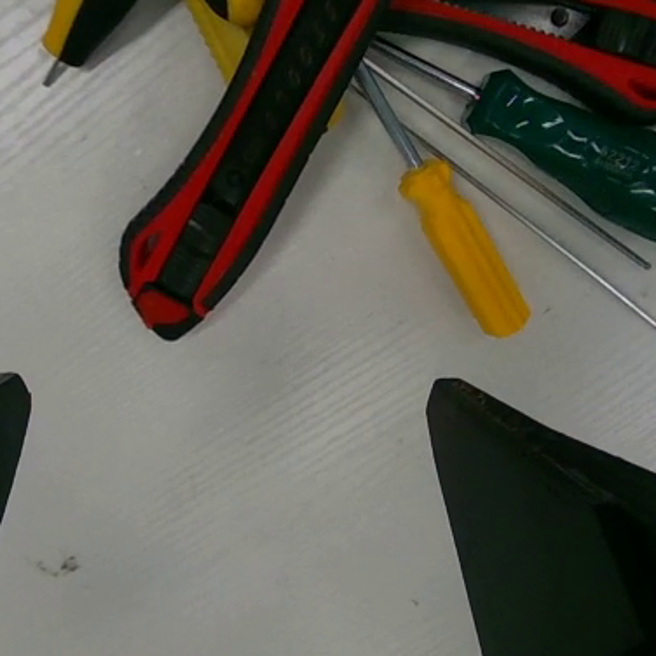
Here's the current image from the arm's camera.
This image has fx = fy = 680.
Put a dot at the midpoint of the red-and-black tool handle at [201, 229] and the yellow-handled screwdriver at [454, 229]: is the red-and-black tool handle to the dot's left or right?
Left
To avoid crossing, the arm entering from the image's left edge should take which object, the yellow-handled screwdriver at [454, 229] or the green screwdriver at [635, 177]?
The yellow-handled screwdriver
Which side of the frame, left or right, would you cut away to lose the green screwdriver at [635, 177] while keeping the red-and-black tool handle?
Right
